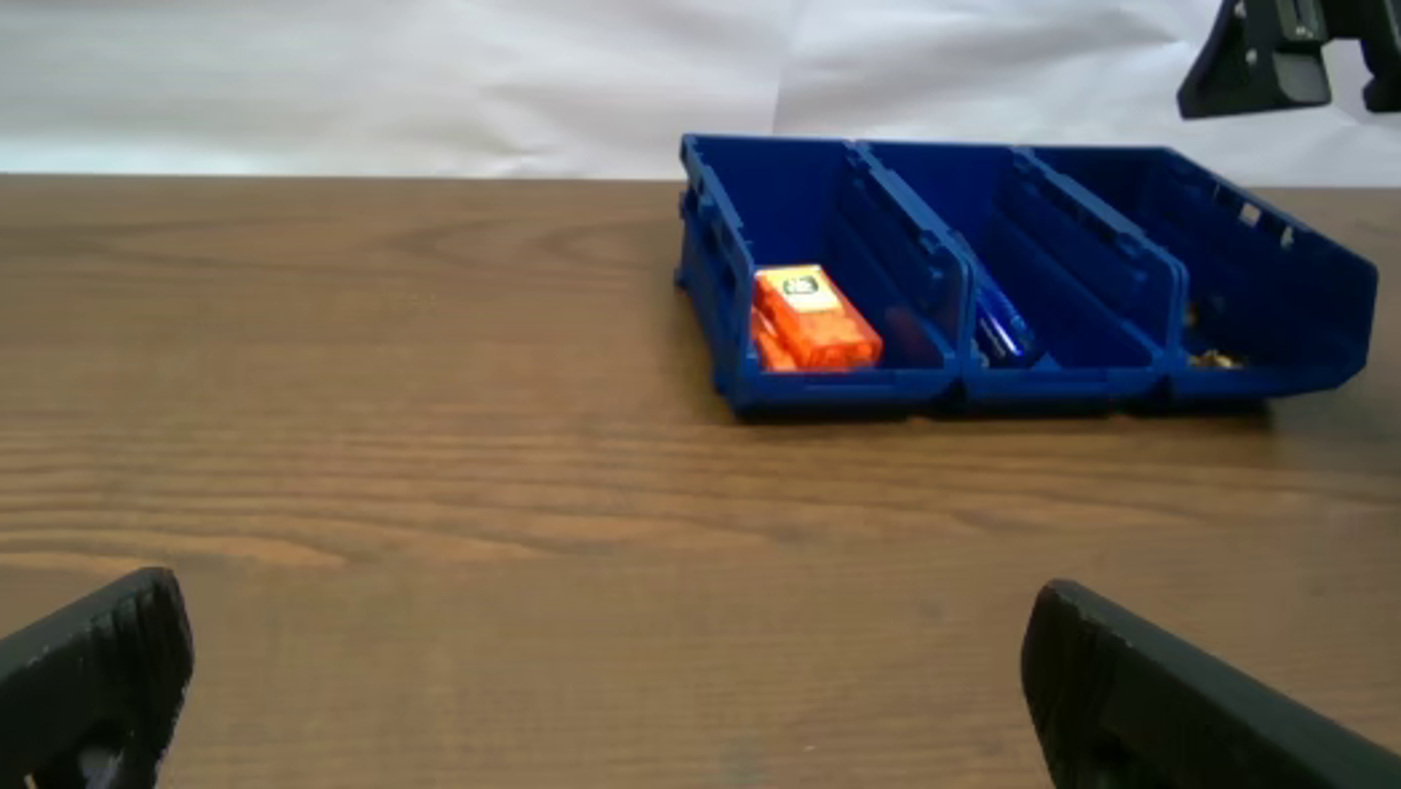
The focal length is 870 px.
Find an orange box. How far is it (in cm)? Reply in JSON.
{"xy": [830, 338], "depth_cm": 38.4}
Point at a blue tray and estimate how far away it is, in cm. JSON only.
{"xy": [1151, 266], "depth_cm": 39.0}
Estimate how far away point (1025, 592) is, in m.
0.322
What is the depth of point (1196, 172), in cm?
47.6
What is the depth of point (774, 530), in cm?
34.3
